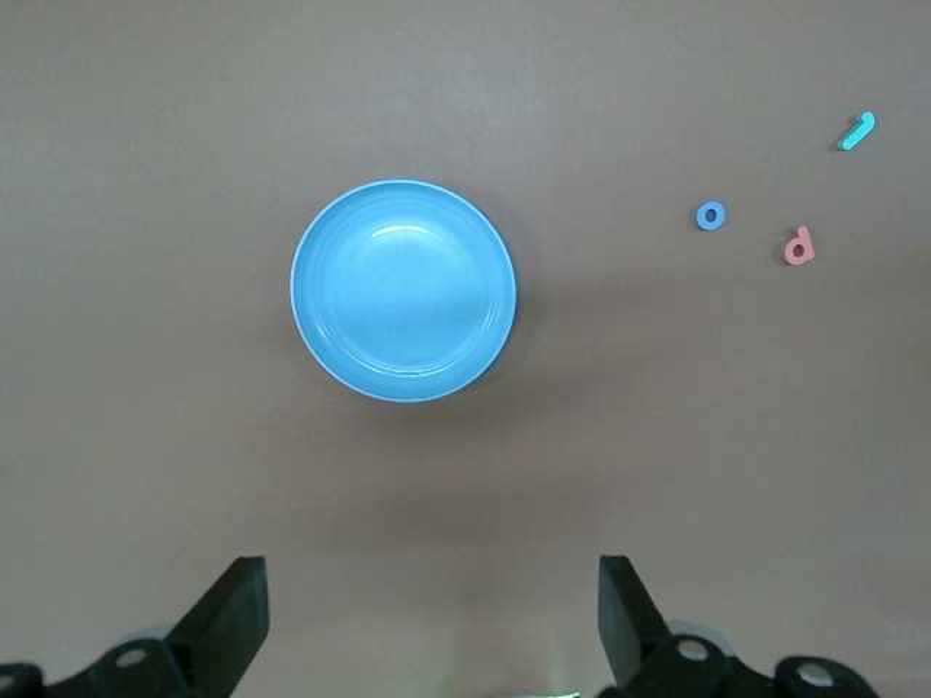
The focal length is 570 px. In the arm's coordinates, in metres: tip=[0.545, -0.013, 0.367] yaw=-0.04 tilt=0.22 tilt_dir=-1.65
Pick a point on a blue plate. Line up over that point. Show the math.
Blue plate: pixel (403, 288)
Spot straight below the gripper: (461, 300)
Offset right in the image ~ -0.053 m
Offset up in the image ~ 0.012 m
Image right, in the arm's axes = (cos(yaw), sin(yaw)) = (cos(-0.04), sin(-0.04)) = (0.999, -0.040)
Image up, in the arm's axes = (-sin(yaw), cos(yaw)) = (0.040, 0.999)
Move = offset right * image right + offset up * image up = -0.053 * (0.999, -0.040) + 0.012 * (0.040, 0.999) = (-0.052, 0.014) m
Goal = tip + move = (0.545, -0.013) + (-0.052, 0.014) = (0.493, 0.001) m
Distance to move = sqrt((-0.052)**2 + 0.014**2) = 0.054 m
Lined up before moving (within 0.02 m)? 0.054 >= 0.02, so no
